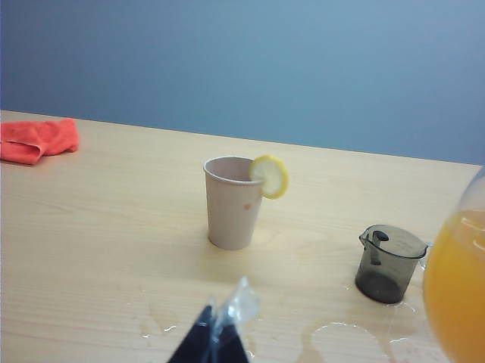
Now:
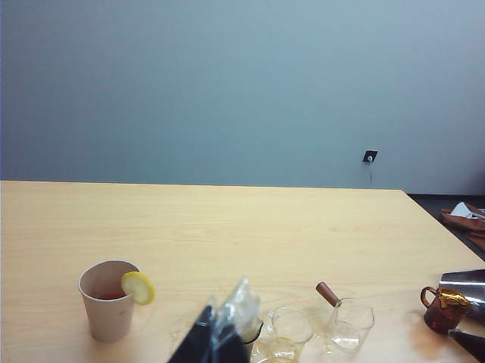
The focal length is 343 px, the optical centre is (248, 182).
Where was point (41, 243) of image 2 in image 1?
[163, 167]
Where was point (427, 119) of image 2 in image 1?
out of view
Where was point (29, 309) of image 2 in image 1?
[148, 210]
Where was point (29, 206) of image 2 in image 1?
[155, 143]
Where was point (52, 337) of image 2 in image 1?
[169, 235]
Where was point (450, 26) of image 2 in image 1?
out of view
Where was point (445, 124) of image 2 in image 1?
out of view
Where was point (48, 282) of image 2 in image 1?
[168, 194]
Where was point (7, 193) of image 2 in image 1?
[137, 133]
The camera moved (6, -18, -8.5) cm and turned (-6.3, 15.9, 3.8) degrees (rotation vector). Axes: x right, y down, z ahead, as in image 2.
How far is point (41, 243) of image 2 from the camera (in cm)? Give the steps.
Match in image 1: (163, 167)
Lens distortion: small
With the camera's turn undone = (163, 167) rotated by (6.3, -15.9, -3.8) degrees = (47, 134)
Disparity in y = 134 - 243 = -109 px
Pixels from centre = 134 - 182 = -48 px
Depth = (focal length × move down - pixels from centre × move ahead) / disparity = (343 × (-18) - (-48) × (-8.5)) / (-109) = (-6174 - 408) / (-109) = -6582 / (-109) = 60.4 cm
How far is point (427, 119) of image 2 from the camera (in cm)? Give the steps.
Match in image 1: out of view, so can't triangulate
Depth by eye ≈ 234.1 cm
